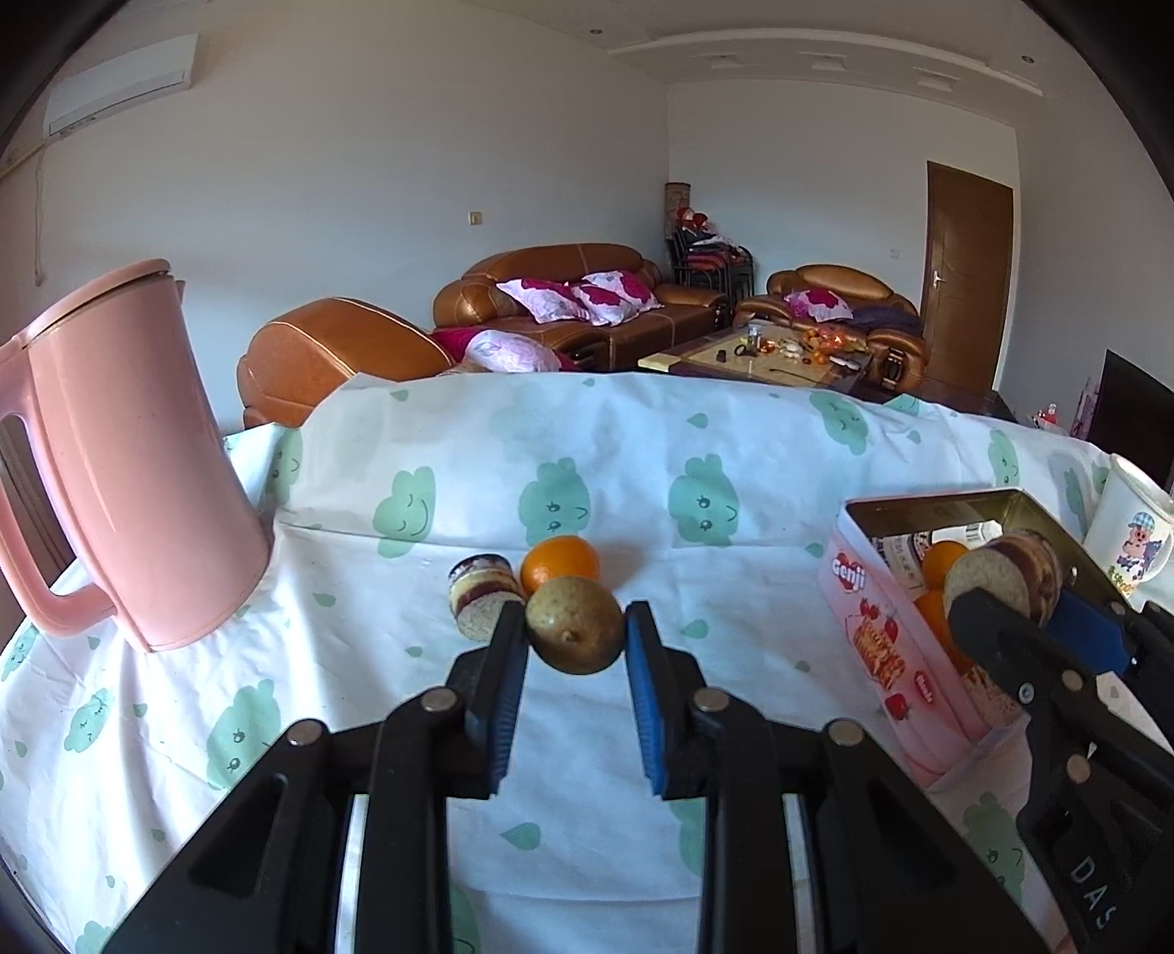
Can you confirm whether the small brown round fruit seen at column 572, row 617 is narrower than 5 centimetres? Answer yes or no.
Yes.
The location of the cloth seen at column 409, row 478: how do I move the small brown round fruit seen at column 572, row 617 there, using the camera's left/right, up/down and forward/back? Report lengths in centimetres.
left 10.7 / up 4.3 / forward 17.3
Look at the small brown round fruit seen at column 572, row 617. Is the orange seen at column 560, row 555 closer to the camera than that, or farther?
farther
